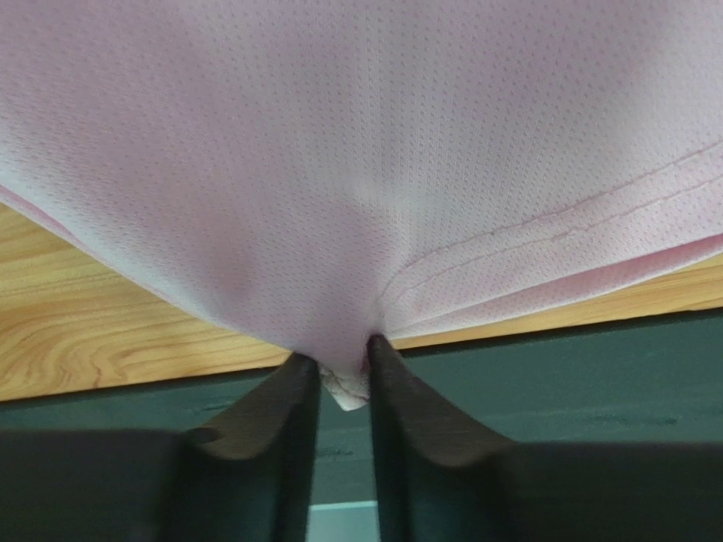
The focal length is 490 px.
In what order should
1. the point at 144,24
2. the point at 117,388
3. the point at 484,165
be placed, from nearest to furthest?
the point at 144,24 → the point at 484,165 → the point at 117,388

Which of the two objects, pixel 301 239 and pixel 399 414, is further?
pixel 301 239

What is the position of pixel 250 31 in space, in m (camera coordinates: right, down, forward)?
(-0.019, -0.041, 0.082)

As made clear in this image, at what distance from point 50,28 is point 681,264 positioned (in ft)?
0.463

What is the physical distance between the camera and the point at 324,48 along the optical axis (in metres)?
0.085

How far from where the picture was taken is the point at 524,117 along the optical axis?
0.094 meters

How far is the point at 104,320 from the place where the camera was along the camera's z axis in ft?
0.468

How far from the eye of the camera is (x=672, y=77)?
0.088m

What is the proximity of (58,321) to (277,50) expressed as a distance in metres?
0.109

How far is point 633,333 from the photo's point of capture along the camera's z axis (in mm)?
146

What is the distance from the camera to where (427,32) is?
8.3 centimetres

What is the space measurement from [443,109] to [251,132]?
0.037 m

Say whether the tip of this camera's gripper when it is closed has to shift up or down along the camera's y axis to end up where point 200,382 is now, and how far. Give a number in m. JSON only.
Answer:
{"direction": "down", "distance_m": 0.018}

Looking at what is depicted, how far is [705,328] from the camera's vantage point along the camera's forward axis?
14.4 cm

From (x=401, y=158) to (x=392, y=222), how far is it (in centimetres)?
1.7

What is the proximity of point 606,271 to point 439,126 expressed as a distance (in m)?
0.058

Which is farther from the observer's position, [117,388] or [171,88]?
[117,388]

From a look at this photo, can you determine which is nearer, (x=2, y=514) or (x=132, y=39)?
(x=2, y=514)

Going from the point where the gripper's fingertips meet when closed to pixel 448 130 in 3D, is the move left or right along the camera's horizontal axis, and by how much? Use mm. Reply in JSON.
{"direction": "right", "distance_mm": 22}

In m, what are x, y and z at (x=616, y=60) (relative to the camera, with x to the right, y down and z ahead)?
(0.044, -0.037, 0.086)

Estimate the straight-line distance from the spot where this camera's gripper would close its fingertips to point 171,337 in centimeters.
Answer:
5.4

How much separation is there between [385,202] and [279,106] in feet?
0.101

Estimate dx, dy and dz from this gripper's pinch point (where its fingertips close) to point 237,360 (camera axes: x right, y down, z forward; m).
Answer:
(-0.035, 0.009, 0.009)

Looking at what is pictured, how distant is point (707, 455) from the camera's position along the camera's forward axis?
0.033 m

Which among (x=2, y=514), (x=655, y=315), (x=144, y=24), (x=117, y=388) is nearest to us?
(x=2, y=514)

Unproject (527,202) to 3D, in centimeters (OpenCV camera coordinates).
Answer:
(3.7, -1.5, 10.9)

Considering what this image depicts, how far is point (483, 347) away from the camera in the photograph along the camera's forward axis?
0.497 feet
